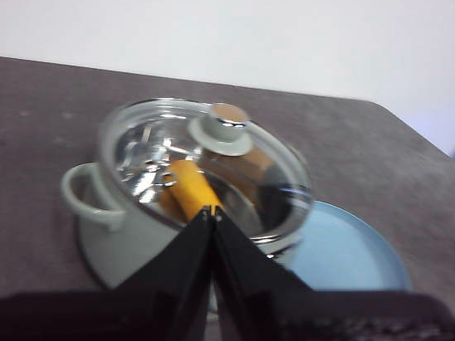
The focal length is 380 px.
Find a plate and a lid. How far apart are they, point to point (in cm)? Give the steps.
Plate: pixel (342, 254), depth ≈ 54.6 cm
Lid: pixel (257, 177), depth ≈ 49.0 cm
Offset in the image plane ≈ 17.3 cm
Depth offset = 54.6 - 49.0 = 5.6 cm
Straight-line distance = √(offset in the image plane² + depth offset²) = √(17.3² + 5.6²) = 18.2 cm
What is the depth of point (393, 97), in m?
1.243
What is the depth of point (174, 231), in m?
0.312
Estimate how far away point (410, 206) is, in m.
0.733
